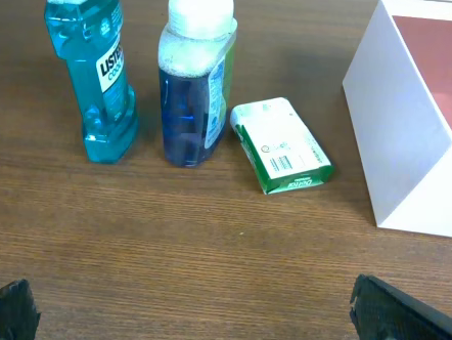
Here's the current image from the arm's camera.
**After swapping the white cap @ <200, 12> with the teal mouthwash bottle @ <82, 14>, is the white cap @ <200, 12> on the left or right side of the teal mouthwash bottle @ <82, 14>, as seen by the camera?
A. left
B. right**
A. left

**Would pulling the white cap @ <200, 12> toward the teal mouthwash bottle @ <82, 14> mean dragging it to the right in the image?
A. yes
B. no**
B. no

